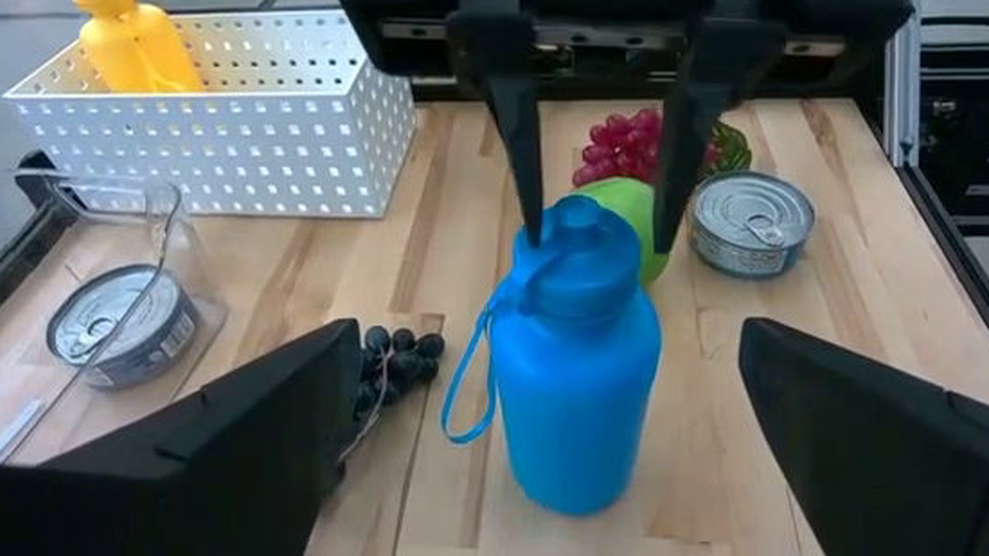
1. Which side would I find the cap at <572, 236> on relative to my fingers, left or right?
right
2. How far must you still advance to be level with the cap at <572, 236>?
9.5 cm
